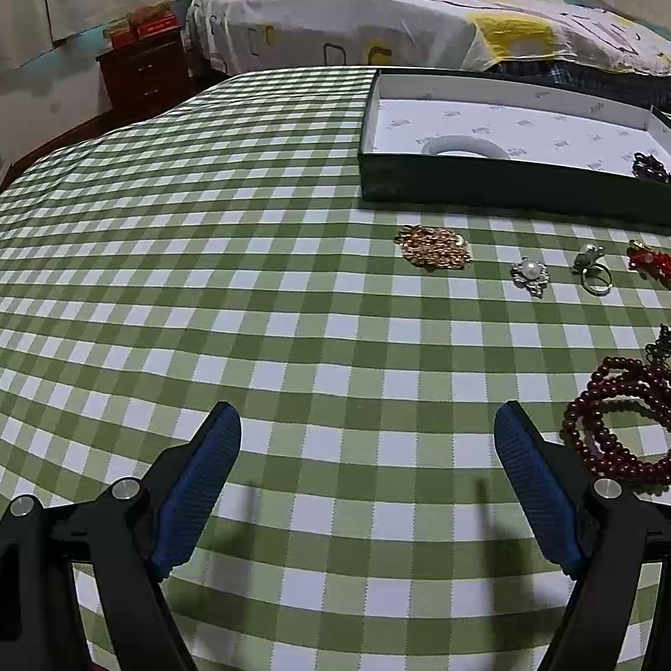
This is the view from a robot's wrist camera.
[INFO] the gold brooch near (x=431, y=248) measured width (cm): 4
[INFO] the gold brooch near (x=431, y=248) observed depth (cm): 21
